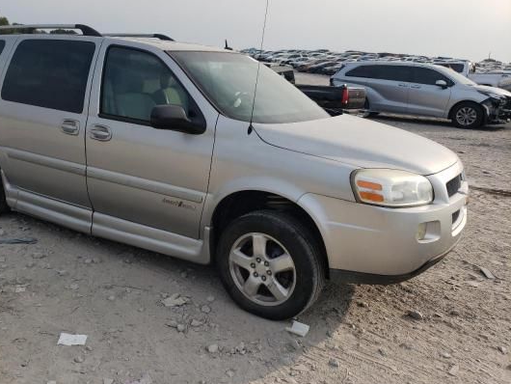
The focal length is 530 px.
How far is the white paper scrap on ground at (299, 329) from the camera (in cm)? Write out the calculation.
Edge pixels: (287, 327), (306, 334)
Physical span ≈ 13.1 cm
Span in the image = √((306 - 287)² + (334 - 327)²) = 20 px
Distance from the camera = focal length · physical span / span in the image = 530 · 13.1 / 20 = 347.1 cm
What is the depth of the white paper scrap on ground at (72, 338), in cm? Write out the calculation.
Edge pixels: (58, 338), (86, 341)
Physical span ≈ 17.0 cm
Span in the image = √((86 - 58)² + (341 - 338)²) = 28 px
Distance from the camera = focal length · physical span / span in the image = 530 · 17.0 / 28 = 321.8 cm
